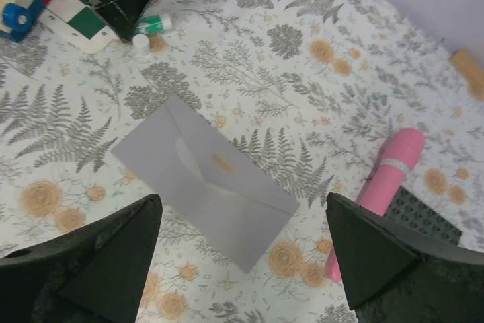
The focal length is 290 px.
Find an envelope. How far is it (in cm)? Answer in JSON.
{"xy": [228, 198], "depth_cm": 36.3}
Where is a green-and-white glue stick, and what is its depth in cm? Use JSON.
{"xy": [155, 23], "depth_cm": 37.5}
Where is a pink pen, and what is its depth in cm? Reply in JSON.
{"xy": [402, 151], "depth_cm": 38.8}
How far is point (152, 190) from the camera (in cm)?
34.6
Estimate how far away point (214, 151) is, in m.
0.374
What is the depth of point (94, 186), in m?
0.335
